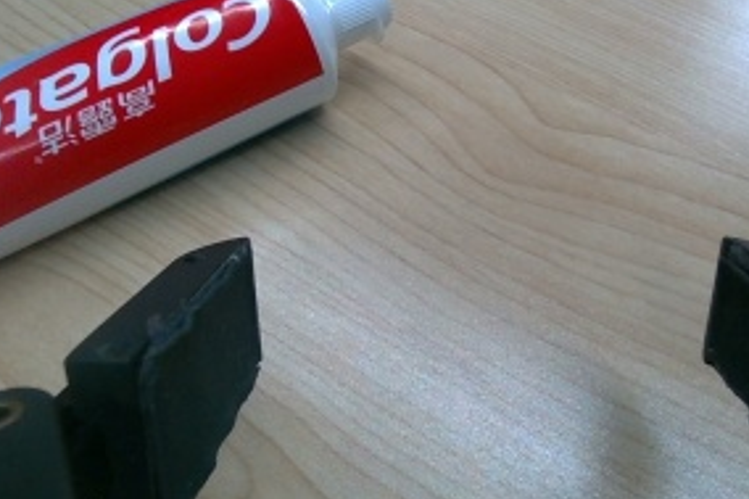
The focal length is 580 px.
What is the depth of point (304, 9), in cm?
13.7
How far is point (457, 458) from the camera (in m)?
0.115
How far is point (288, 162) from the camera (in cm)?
15.5
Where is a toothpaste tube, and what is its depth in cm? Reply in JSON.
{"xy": [19, 149], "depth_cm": 11.9}
